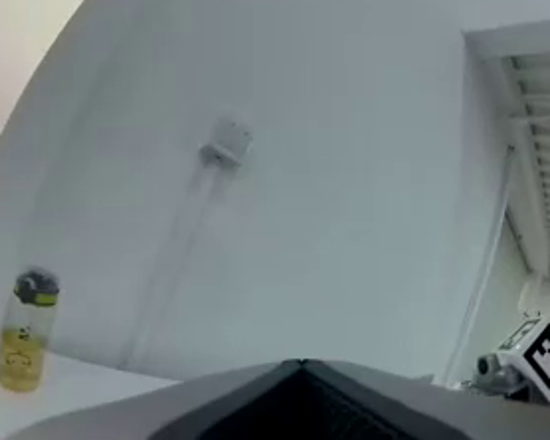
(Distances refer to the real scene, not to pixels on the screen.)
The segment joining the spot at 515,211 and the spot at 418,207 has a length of 256.0 cm.
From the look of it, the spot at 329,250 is 84.8 cm from the camera.
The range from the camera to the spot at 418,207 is 111.2 cm.
